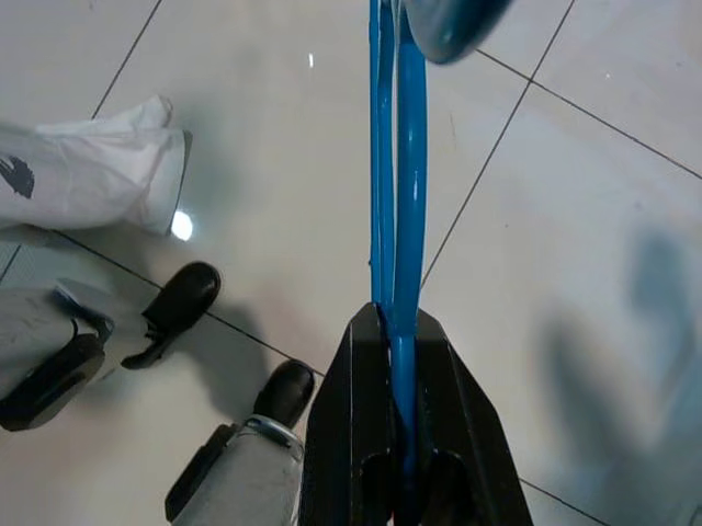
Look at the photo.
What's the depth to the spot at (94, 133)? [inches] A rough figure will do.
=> 27 inches
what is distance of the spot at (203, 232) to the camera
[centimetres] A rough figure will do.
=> 68 centimetres
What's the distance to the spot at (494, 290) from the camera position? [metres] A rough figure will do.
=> 0.71 metres
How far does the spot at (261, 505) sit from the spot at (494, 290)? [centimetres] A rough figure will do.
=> 53 centimetres
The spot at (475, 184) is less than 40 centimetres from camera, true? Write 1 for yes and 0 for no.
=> 0
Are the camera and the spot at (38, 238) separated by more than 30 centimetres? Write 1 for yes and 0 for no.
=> 1
